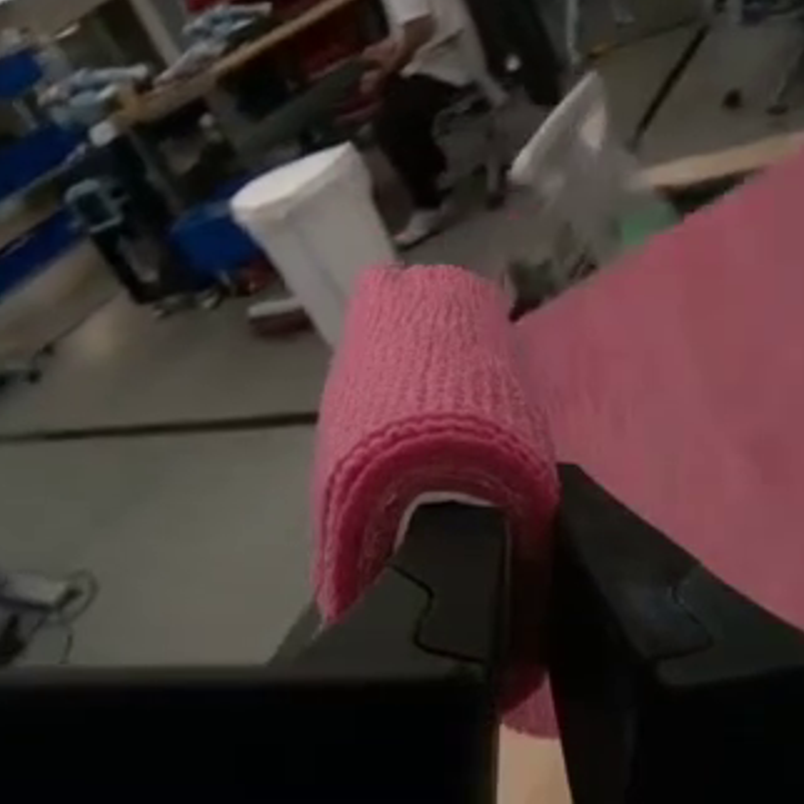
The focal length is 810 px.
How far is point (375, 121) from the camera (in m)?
3.229
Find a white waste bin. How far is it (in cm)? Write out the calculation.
Location: (308, 208)
Edge pixels: (281, 273), (373, 204)
Size in pixels = sqrt((373 - 281)^2 + (273 - 204)^2) = 115 px
Real size ≈ 37.9 cm
Depth = focal length * real size / size in pixels = 810 * 37.9 / 115 = 266.9 cm
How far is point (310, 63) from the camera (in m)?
3.683
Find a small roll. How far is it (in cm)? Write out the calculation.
Location: (430, 428)
Edge pixels: (315, 496), (554, 501)
Size in pixels = sqrt((554 - 315)^2 + (501 - 496)^2) = 239 px
Real size ≈ 2.7 cm
Depth = focal length * real size / size in pixels = 810 * 2.7 / 239 = 9.2 cm
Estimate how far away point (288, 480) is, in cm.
227.9
